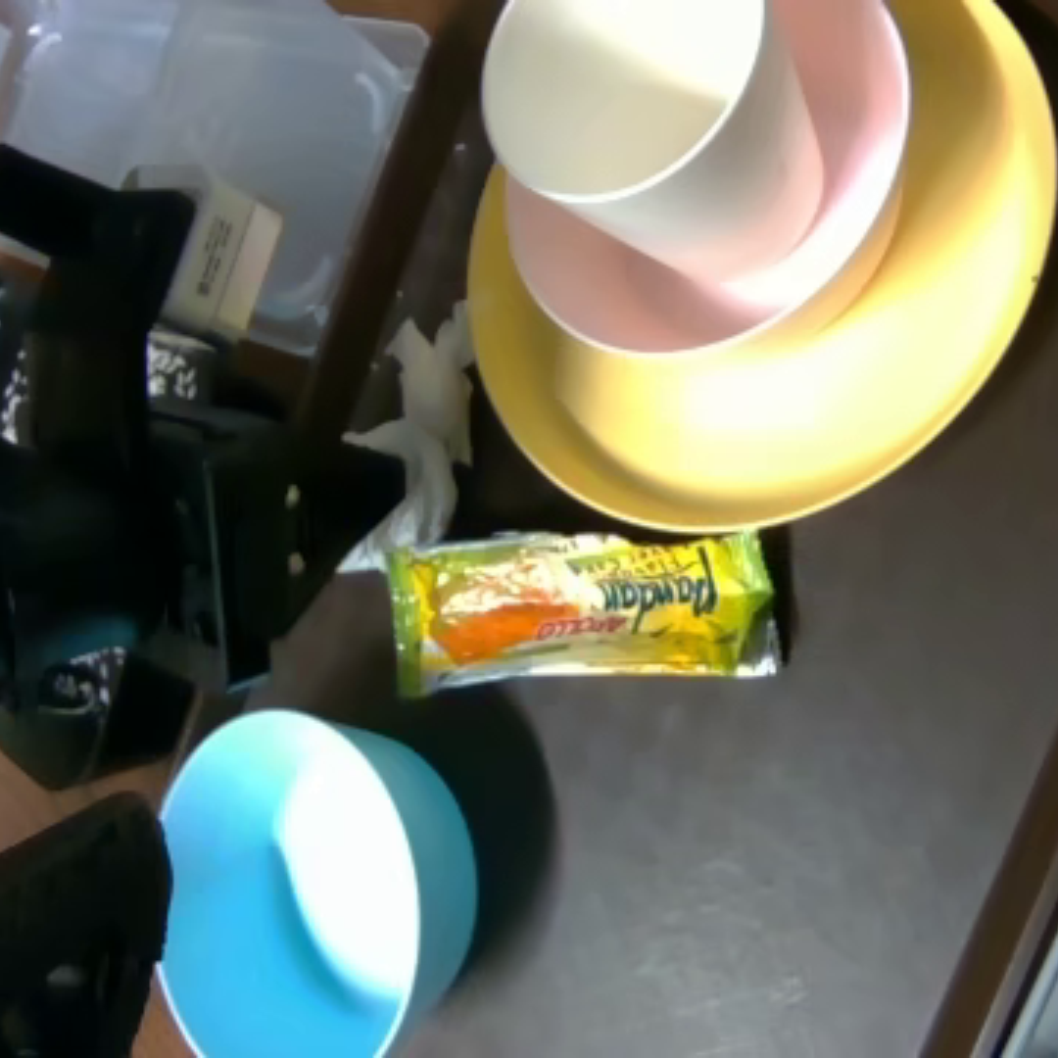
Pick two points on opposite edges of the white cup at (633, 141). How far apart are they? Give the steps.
Physical size: about 7.9 cm
Opposite edges: (492, 141), (815, 141)
Size in pixels = 815 - 492 = 323 px
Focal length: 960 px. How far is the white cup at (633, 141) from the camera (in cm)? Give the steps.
Depth = focal length * physical size / size in pixels = 960 * 7.9 / 323 = 23.5 cm
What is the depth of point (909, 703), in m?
0.26
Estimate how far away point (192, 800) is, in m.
0.32
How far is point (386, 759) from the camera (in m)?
0.31
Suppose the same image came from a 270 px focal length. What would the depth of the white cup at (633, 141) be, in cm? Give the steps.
Depth = focal length * physical size / size in pixels = 270 * 7.9 / 323 = 6.6 cm
